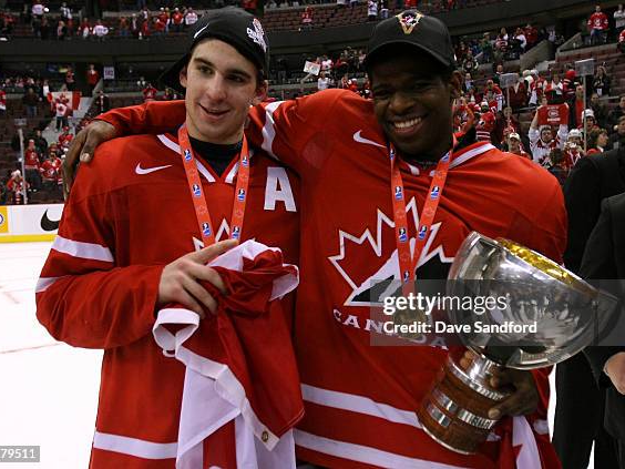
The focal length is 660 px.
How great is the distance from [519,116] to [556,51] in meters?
6.14

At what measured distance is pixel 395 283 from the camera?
4.36ft

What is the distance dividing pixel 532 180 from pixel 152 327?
804mm

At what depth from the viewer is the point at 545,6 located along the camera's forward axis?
61.5 ft

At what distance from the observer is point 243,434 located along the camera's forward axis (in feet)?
3.99

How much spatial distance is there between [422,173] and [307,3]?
26027 mm

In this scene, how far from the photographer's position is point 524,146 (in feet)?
34.7

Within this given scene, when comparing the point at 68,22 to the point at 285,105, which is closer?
the point at 285,105

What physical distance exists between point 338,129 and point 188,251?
43cm

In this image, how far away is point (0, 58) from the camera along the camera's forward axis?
23334mm

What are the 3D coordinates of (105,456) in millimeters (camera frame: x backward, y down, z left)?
(-1353, 458, 427)

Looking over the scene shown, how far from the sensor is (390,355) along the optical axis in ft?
4.35

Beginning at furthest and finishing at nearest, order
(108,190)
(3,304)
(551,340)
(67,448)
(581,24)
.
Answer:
(581,24) → (3,304) → (67,448) → (108,190) → (551,340)

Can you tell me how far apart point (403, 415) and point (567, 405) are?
1254mm

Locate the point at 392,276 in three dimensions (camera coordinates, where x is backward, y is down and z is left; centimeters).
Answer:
(-133, 9, -16)

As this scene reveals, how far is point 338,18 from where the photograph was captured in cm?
2390

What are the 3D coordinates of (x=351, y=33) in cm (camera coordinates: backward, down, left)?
(-2299, -703, -138)

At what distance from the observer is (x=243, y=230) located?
1432 mm

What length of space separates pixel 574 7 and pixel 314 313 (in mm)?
19658

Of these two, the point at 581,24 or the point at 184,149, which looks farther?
the point at 581,24

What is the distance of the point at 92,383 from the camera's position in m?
3.79

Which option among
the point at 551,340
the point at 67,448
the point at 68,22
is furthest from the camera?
the point at 68,22

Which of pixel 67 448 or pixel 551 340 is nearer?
pixel 551 340
